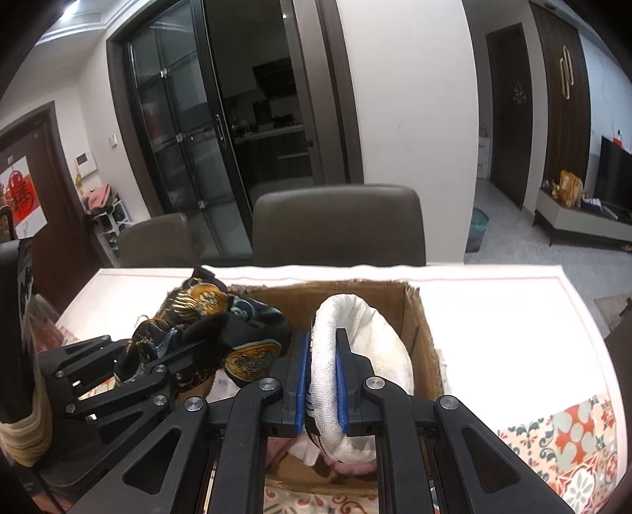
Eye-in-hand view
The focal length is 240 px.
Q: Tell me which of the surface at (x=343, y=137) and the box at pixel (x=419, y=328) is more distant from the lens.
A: the surface at (x=343, y=137)
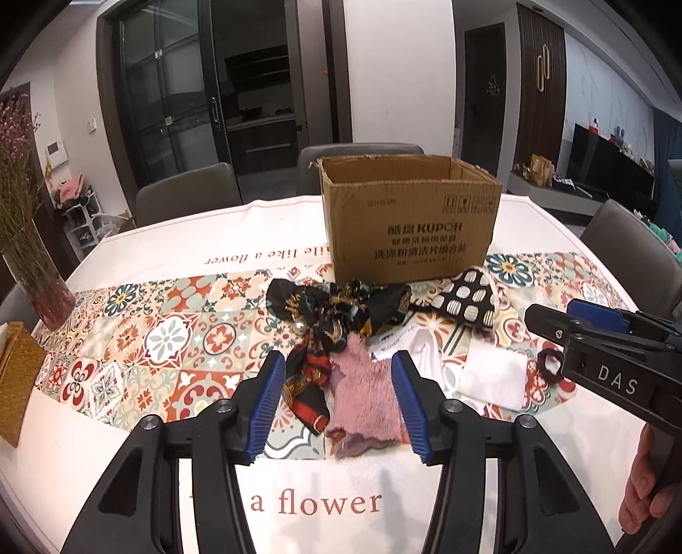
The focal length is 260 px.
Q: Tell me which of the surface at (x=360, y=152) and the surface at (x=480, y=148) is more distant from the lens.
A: the surface at (x=480, y=148)
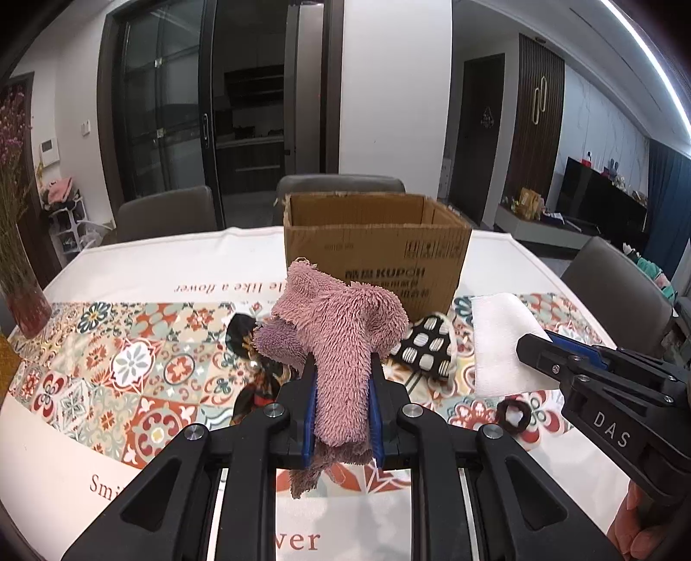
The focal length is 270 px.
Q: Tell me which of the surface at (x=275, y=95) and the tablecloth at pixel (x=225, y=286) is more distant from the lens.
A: the surface at (x=275, y=95)
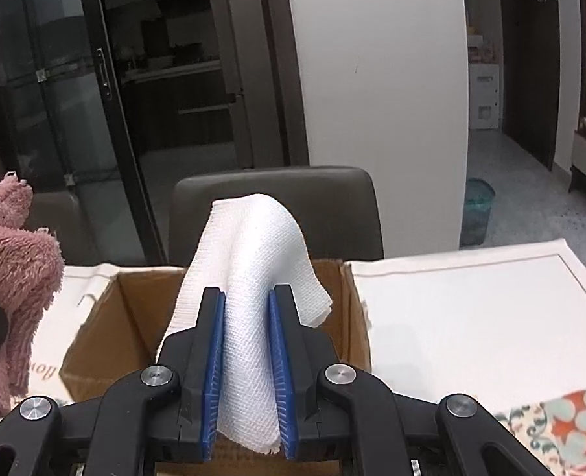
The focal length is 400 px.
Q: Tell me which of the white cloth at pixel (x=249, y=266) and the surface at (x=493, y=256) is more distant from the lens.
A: the surface at (x=493, y=256)
